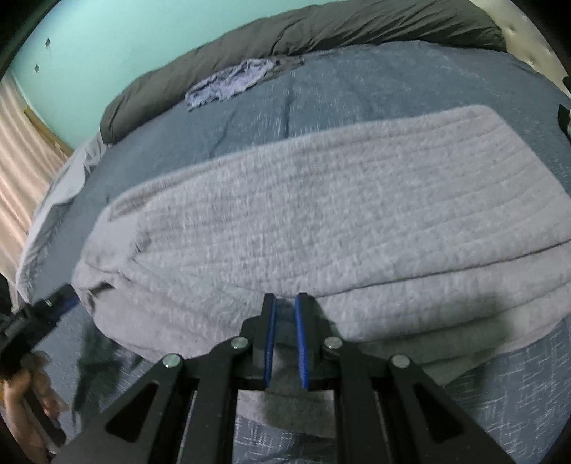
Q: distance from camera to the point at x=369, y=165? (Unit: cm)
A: 14.7 cm
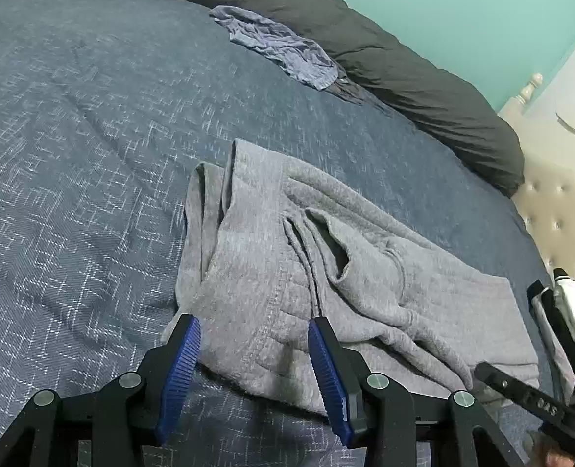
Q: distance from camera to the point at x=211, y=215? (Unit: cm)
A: 17.6 cm
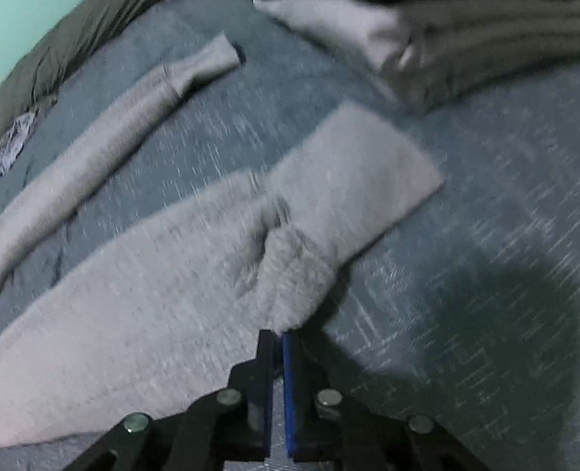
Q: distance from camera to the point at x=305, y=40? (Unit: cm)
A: 25.4 cm
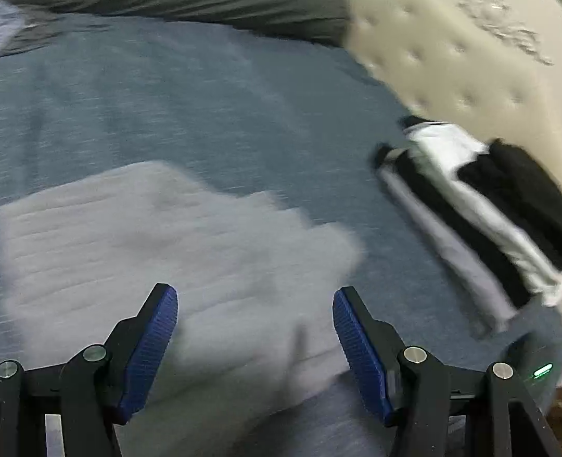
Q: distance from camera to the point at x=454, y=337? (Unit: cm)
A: 39.6 cm
